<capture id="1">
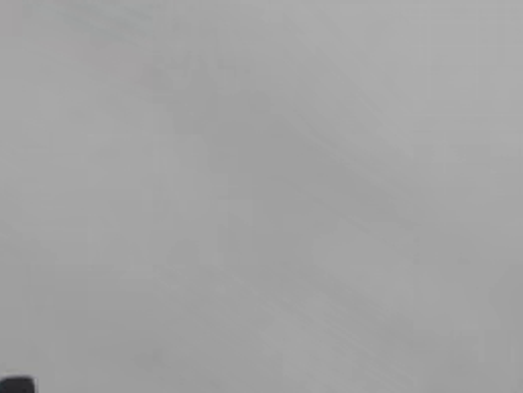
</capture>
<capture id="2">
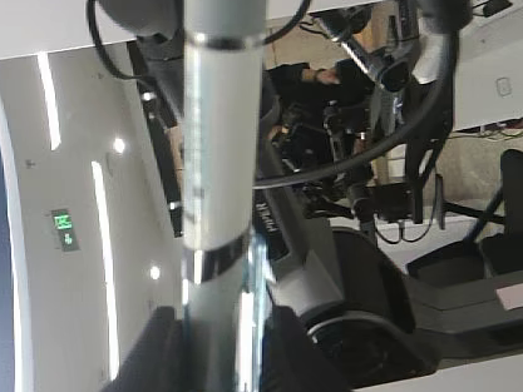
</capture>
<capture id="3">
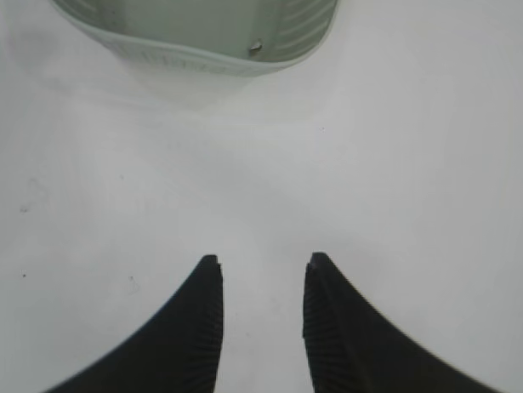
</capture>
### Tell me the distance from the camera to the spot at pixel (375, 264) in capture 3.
about 333 millimeters

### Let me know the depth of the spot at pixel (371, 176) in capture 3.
about 325 millimeters

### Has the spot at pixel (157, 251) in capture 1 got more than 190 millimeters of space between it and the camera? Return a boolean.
true

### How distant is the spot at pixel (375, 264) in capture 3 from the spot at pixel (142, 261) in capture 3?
about 178 millimeters

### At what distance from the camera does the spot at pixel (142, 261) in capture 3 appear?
about 298 millimeters

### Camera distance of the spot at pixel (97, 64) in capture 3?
about 280 millimeters

